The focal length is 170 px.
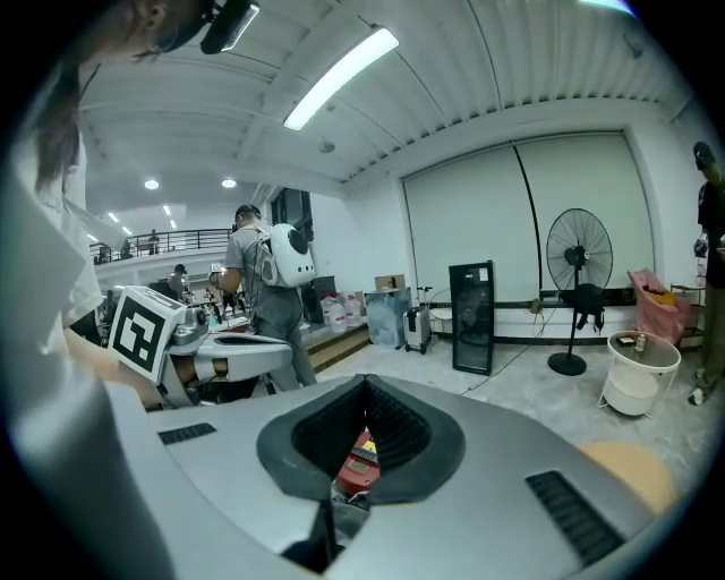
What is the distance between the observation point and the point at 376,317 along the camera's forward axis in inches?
98.78

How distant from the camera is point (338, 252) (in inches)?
144.76

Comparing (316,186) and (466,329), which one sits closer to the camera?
(466,329)

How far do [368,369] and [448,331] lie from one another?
131.7cm

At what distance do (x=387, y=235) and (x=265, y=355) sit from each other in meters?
2.90

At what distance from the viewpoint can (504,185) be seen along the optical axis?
5.558 feet

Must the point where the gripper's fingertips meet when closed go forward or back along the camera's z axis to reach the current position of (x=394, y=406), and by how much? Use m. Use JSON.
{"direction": "back", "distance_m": 0.024}

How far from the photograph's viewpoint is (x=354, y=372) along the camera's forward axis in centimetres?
189.6

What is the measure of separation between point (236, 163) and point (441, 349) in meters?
3.82

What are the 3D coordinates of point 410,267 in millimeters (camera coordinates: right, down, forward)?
(743, -381, 2698)

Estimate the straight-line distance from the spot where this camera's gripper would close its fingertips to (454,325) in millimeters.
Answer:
1732

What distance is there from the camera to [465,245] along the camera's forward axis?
2.24m

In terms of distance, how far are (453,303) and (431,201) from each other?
180.9 cm

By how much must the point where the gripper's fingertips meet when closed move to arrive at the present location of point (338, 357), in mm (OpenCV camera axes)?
(-354, 841, 2096)

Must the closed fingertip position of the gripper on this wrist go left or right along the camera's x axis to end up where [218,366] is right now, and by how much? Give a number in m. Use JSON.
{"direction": "left", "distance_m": 0.127}

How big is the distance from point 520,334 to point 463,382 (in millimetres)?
1119

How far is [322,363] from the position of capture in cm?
199.7

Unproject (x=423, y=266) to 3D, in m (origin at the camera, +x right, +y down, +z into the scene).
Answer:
(0.963, -0.407, 2.719)

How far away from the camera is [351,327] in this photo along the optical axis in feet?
9.69

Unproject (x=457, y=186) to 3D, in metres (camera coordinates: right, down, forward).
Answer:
(1.374, -1.568, 2.127)

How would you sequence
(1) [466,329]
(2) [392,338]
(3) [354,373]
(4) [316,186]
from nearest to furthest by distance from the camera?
(1) [466,329] < (3) [354,373] < (2) [392,338] < (4) [316,186]

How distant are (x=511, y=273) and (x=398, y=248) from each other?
1.73m

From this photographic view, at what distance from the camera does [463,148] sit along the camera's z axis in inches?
71.49

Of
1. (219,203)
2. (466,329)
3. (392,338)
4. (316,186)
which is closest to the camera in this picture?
(466,329)

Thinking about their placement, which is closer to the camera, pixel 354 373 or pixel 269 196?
pixel 354 373

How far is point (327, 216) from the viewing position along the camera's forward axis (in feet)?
12.27

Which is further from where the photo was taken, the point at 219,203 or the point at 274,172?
the point at 219,203
